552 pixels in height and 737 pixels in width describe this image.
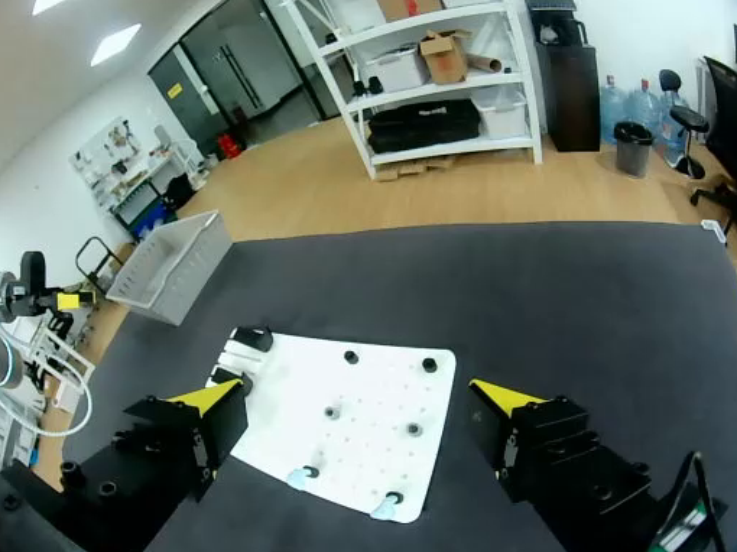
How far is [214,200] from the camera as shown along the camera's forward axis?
3132 mm

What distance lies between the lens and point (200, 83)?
3235mm

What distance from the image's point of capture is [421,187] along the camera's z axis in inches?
71.42

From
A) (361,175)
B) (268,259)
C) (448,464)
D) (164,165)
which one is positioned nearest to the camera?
(448,464)

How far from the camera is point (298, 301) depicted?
398 millimetres

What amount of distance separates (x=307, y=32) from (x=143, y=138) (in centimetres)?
346.0

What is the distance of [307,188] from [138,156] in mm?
3019

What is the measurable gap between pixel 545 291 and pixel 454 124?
1742 mm

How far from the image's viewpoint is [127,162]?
302.1cm

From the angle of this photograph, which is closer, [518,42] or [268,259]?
[268,259]

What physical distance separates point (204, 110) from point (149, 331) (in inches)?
175.36

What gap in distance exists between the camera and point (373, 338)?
31.6 cm

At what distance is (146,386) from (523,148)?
220.9 centimetres

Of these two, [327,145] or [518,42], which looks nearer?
[518,42]

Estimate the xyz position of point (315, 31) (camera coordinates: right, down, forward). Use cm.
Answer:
(-55.6, -261.7, 245.3)

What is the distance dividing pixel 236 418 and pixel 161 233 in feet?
2.615

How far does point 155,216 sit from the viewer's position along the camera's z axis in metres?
3.117

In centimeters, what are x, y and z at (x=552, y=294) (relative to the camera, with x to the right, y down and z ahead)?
(18.5, 1.8, 26.8)

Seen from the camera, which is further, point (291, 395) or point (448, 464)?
point (291, 395)

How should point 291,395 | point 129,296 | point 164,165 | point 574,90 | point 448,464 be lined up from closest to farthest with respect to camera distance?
point 448,464, point 291,395, point 129,296, point 574,90, point 164,165

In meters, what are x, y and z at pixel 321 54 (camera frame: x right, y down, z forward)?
(-0.269, -1.288, 1.419)

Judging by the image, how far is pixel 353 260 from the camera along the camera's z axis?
0.412m

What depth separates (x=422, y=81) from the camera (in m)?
1.444
